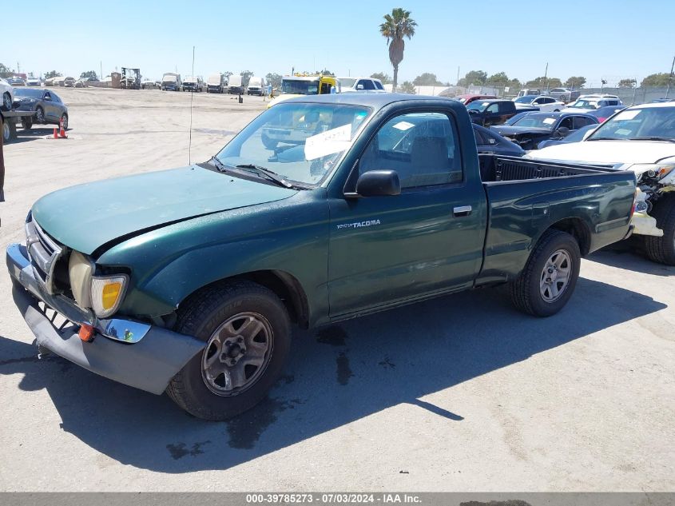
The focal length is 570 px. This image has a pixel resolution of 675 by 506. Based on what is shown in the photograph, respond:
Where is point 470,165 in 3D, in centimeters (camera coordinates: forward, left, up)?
(443, -104, 68)

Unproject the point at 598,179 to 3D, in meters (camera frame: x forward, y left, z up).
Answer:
(5.39, -2.48, 0.70)

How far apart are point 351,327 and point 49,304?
2.43 m

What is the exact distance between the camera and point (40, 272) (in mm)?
3439

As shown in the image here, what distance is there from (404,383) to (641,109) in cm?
711

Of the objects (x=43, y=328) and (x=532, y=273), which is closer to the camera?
(x=43, y=328)

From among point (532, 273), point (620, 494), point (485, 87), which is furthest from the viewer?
point (485, 87)

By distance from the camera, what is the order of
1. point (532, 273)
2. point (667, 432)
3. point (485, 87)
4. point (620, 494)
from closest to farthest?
point (620, 494) < point (667, 432) < point (532, 273) < point (485, 87)

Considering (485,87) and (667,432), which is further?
(485,87)

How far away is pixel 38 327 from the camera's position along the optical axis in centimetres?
341

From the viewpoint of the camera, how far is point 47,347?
3279 millimetres

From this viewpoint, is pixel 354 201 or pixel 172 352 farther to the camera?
pixel 354 201

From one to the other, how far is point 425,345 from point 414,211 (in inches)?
47.6

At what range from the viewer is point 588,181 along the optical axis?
5297 mm

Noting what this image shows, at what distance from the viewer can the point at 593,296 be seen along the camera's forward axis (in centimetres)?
602

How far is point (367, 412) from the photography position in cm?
362

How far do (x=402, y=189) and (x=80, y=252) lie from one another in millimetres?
2132

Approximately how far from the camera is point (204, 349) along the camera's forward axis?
322 cm

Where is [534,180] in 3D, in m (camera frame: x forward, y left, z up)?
(4.90, -1.70, 0.63)

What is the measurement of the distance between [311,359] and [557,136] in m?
12.7

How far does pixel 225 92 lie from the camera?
69188mm

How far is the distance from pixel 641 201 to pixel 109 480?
258 inches

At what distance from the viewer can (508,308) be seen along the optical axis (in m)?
5.51
